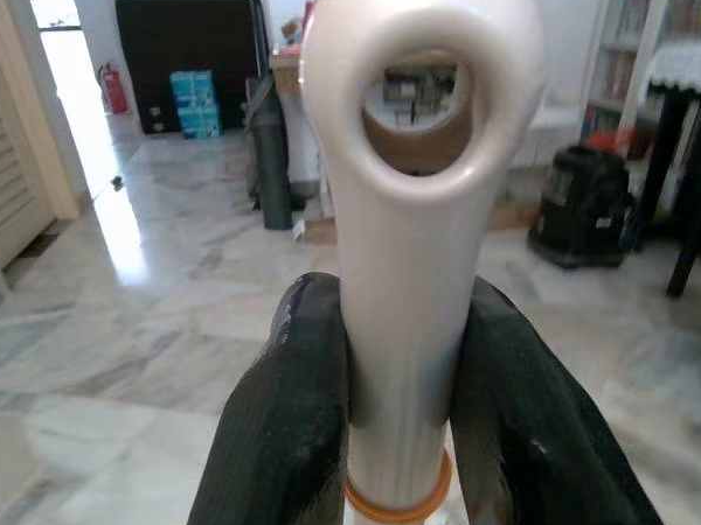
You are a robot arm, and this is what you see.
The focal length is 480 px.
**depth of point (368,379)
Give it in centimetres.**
7.9 cm

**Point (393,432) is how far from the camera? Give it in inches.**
3.3 in

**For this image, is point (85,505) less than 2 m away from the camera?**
yes

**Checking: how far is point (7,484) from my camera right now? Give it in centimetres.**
96.5 cm

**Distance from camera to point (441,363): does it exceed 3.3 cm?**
yes

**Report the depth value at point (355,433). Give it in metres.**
0.089 m

